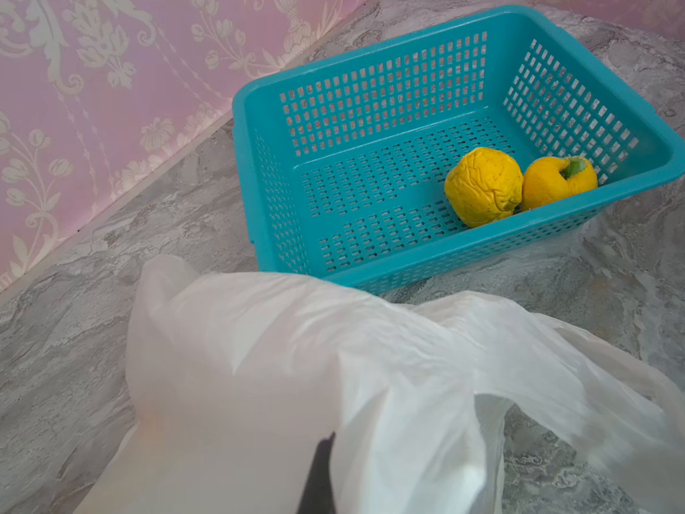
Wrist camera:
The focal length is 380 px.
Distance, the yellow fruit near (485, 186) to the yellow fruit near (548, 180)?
56 millimeters
